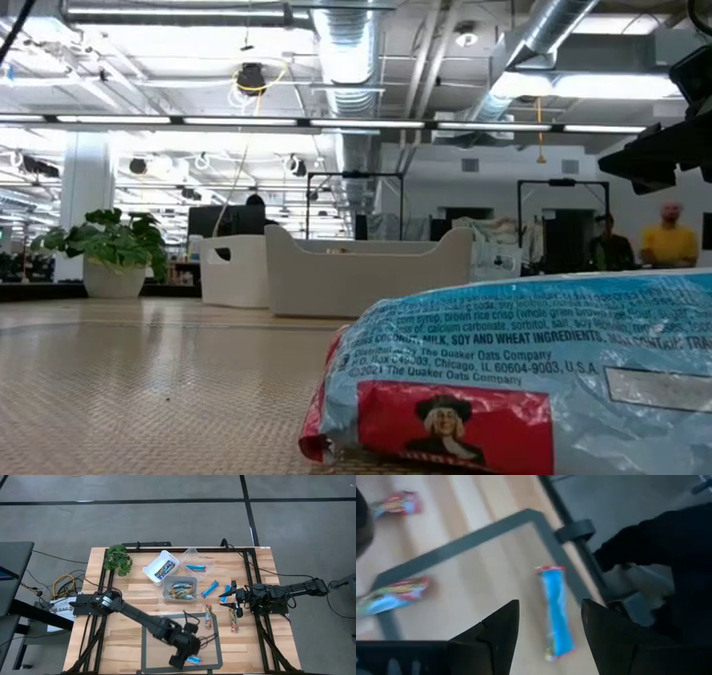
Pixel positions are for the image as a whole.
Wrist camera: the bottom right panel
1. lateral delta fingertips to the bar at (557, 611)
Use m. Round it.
right by 0.02 m
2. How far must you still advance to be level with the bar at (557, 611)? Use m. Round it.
0.12 m
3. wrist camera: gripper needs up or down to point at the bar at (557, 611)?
down
